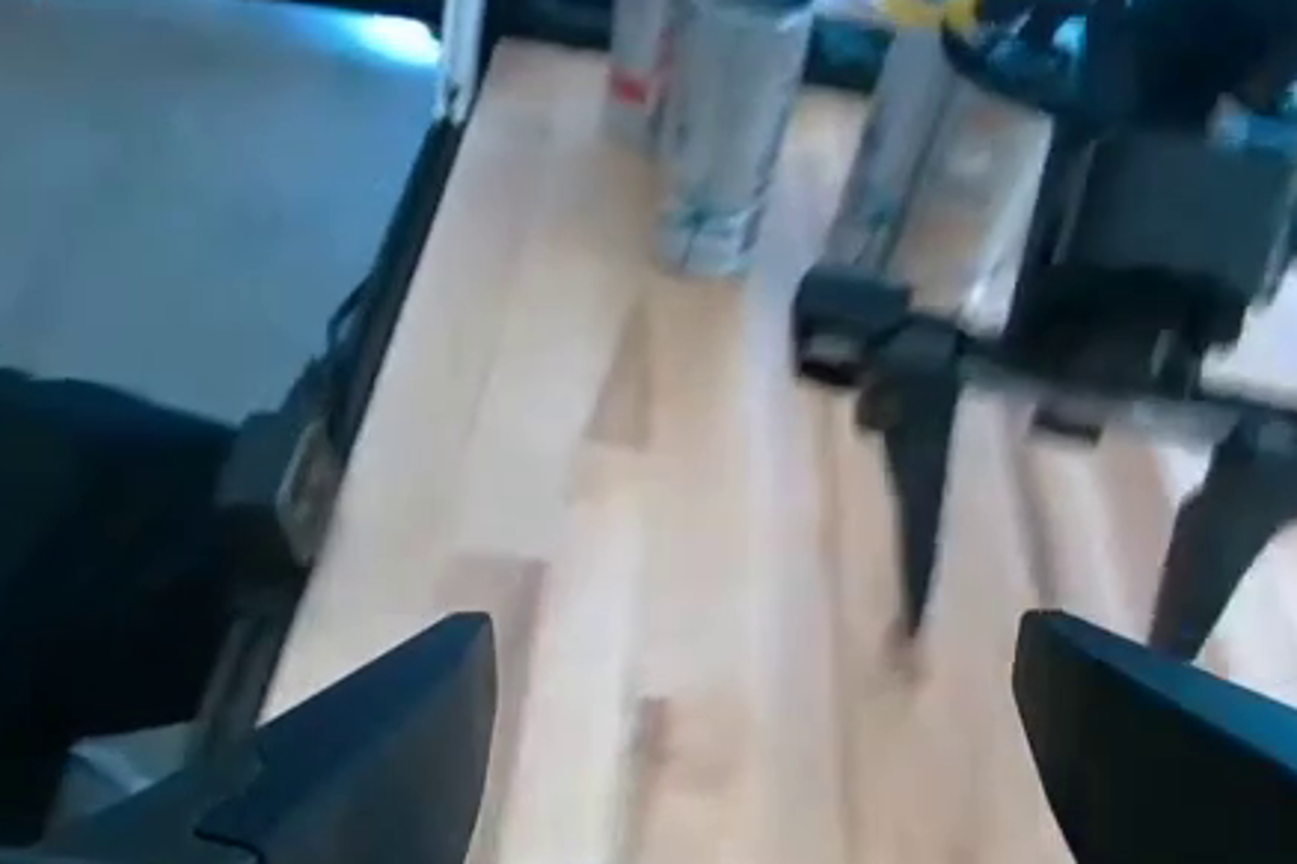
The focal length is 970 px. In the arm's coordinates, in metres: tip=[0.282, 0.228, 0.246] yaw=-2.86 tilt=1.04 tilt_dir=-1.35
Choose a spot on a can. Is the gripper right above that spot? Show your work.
Can: at (749, 19)
Going straight down, the gripper lands: below the image
Gap right in the image ≈ 0.029 m
Gap up in the image ≈ 0.371 m
Image right, in the arm's axes = (cos(yaw), sin(yaw)) = (cos(-2.86), sin(-2.86)) = (-0.961, -0.278)
Image up, in the arm's axes = (-sin(yaw), cos(yaw)) = (0.278, -0.961)
Move = gap right * image right + gap up * image up = 0.029 * (-0.961, -0.278) + 0.371 * (0.278, -0.961) = (0.075, -0.365) m
Goal = tip + move = (0.282, 0.228) + (0.075, -0.365) = (0.357, -0.137) m
Length of the move = sqrt(0.075^2 + (-0.365)^2) = 0.373 m
Lined up (within 0.02 m)? 0.373 >= 0.02, so no
